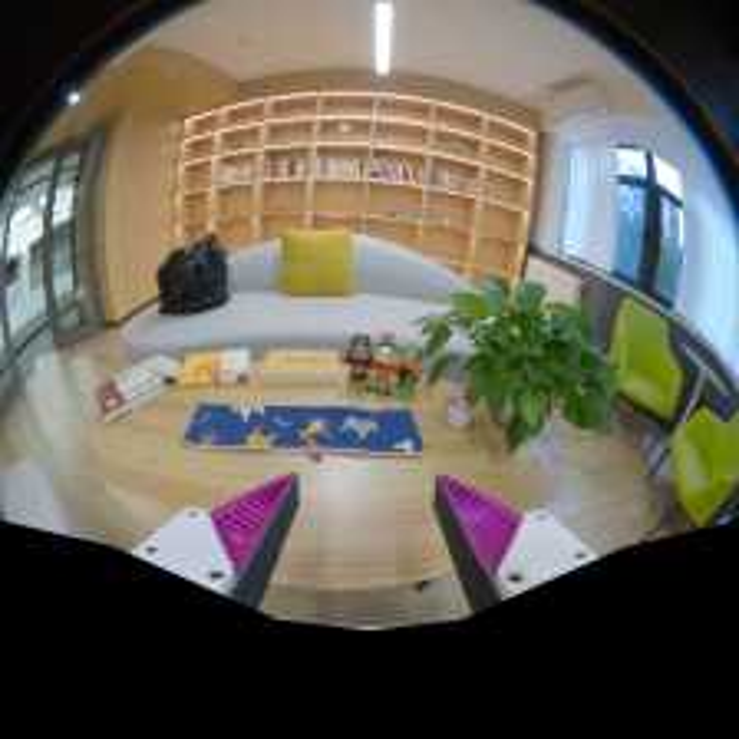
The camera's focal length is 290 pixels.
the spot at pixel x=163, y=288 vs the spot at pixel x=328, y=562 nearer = the spot at pixel x=328, y=562
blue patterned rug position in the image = x=301, y=427
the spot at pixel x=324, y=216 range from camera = 256.9 cm
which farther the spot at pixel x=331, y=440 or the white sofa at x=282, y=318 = the white sofa at x=282, y=318
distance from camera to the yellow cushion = 144.6 cm
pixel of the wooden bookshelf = x=357, y=173
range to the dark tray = not in the image
